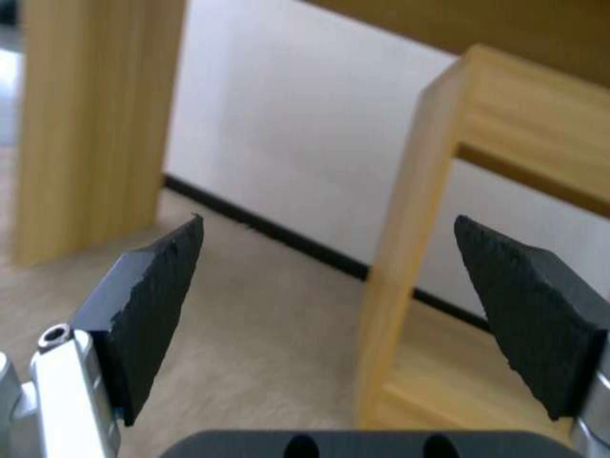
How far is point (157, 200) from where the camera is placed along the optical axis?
38.29 inches

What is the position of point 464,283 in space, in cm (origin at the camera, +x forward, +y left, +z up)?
(108.5, -56.1, -14.8)

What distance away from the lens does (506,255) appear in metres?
0.096

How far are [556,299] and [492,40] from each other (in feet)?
2.557

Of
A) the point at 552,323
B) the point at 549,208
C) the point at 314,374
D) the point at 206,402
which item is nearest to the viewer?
the point at 552,323

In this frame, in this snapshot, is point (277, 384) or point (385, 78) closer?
point (277, 384)

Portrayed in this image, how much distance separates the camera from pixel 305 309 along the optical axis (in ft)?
2.892

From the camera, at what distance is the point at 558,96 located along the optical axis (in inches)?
14.63

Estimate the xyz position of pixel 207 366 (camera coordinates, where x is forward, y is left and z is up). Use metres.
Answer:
(0.602, 0.191, -0.203)

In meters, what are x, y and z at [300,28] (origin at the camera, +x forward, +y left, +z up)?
(1.076, 0.015, 0.520)

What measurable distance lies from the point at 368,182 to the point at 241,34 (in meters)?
0.614

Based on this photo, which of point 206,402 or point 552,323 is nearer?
point 552,323

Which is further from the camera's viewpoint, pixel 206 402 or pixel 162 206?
pixel 162 206

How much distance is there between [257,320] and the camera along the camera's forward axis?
0.765 metres

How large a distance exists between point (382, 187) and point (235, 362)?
2.307 ft

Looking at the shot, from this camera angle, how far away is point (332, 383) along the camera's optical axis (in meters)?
0.680

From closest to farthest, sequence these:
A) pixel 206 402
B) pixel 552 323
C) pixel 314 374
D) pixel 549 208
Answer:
pixel 552 323 → pixel 206 402 → pixel 314 374 → pixel 549 208

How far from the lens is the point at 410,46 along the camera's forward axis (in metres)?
1.012

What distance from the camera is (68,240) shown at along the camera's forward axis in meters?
0.691

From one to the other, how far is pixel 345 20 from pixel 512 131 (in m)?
0.791

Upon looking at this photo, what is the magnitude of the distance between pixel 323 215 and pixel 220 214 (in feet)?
1.352

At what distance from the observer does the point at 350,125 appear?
109.3 cm

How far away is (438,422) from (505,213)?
0.743m
